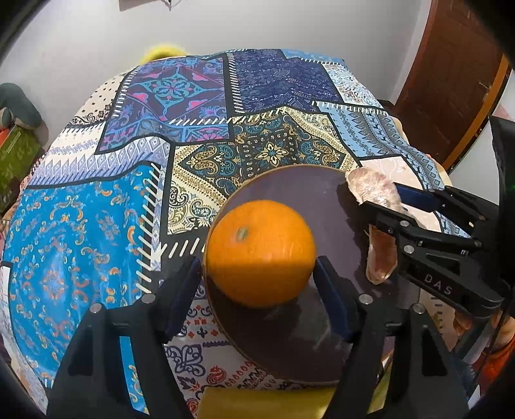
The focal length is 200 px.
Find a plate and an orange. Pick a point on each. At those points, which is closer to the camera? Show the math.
Plate: pixel (288, 339), depth ~ 11.7 cm
Orange: pixel (260, 252), depth ~ 9.6 cm
Comparison: 9.6 < 11.7
Closer: orange
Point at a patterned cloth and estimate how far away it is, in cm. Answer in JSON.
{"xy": [181, 130], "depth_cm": 23.3}
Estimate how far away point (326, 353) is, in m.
0.109
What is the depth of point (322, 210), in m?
0.180
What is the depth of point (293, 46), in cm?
92.3
